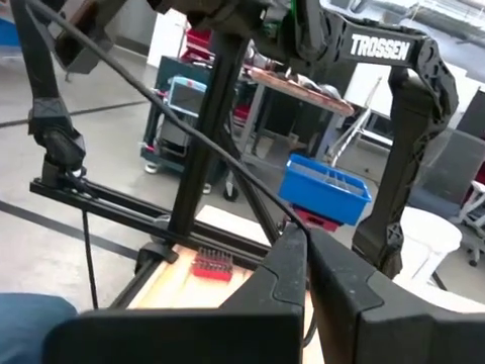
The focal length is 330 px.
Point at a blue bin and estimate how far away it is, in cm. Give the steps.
Position in the image: (318, 187)
Endpoints: (284, 174), (364, 207)
Size in the image = sqrt((364 - 284)^2 + (207 - 174)^2) = 87 px
Physical size: about 52.1 cm
Distance = focal length * physical size / size in the image = 330 * 52.1 / 87 = 197.6 cm
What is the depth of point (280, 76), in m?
2.38
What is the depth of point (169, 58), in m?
2.19
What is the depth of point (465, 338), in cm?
3.6
